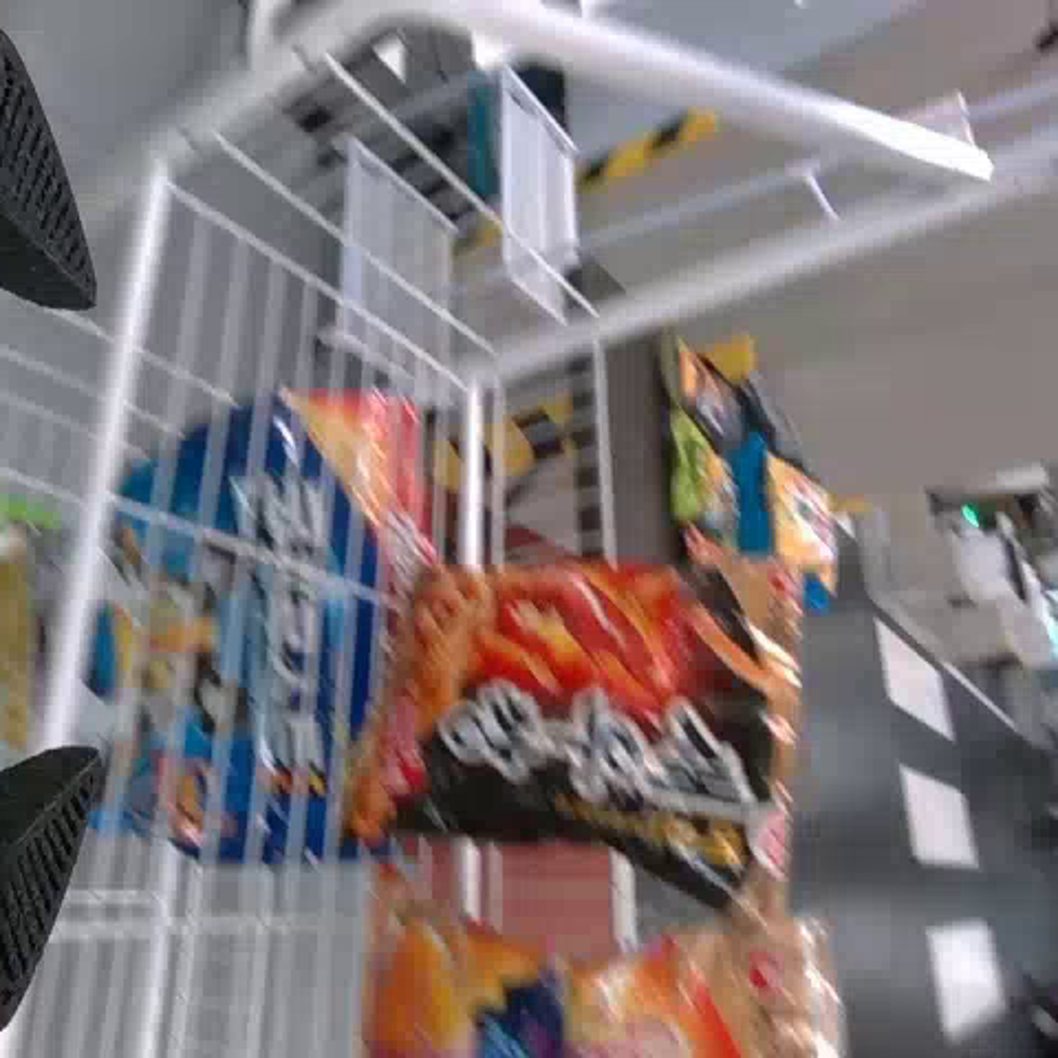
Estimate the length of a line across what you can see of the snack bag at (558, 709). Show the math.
Physical size ≈ 18.5 cm
Opposite edges: (392, 679), (784, 751)
Size in pixels = sqrt((784 - 392)^2 + (751 - 679)^2) = 399 px
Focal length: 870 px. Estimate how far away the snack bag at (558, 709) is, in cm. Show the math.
Depth = focal length * physical size / size in pixels = 870 * 18.5 / 399 = 40.3 cm
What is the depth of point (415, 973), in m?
0.37
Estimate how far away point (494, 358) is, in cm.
57.8
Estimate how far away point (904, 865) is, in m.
4.79
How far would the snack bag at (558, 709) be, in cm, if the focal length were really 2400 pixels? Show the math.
Depth = focal length * physical size / size in pixels = 2400 * 18.5 / 399 = 111.3 cm
